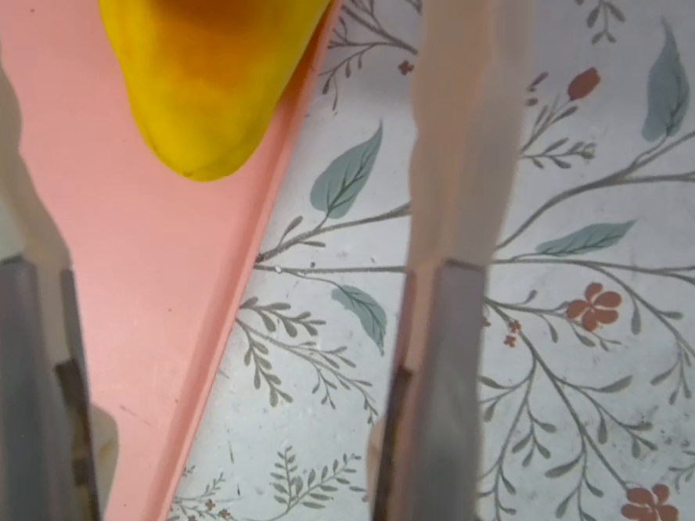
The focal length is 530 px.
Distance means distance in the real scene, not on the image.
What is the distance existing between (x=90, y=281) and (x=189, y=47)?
3.70 inches

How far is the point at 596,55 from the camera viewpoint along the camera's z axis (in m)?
0.169

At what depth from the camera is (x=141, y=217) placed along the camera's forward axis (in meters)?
0.165

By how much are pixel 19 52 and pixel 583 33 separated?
172 millimetres

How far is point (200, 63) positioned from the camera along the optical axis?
0.117m

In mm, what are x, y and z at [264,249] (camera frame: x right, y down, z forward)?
(-29, -4, 179)

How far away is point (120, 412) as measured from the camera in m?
0.190

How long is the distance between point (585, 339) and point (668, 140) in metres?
0.065

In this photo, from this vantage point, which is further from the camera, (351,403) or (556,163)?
(351,403)

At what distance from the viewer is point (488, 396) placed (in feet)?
0.677

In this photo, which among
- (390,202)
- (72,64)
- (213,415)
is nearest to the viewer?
(72,64)

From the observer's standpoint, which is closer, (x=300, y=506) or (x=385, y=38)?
(x=385, y=38)

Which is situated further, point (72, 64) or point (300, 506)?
point (300, 506)

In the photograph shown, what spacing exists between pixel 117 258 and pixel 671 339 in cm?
18.5

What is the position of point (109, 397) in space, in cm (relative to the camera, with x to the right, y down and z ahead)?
(-8.8, 4.7, 18.7)

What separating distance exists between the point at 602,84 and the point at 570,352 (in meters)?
0.083

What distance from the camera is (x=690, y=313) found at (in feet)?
0.662

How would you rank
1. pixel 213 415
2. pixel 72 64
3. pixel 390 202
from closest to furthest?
pixel 72 64 < pixel 390 202 < pixel 213 415

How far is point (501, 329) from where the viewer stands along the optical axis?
19.7 cm

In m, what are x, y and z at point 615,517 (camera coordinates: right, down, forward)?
(0.090, 0.082, 0.227)

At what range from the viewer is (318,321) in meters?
0.189

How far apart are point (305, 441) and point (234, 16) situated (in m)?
0.146

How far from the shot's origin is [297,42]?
122 mm
